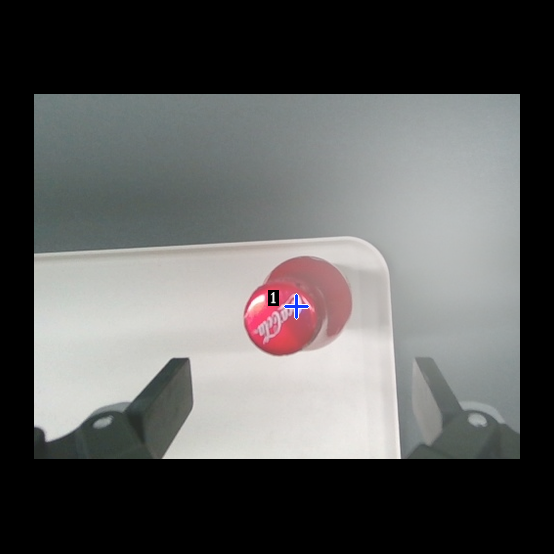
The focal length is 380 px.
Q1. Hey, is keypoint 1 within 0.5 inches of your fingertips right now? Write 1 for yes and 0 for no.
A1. 0

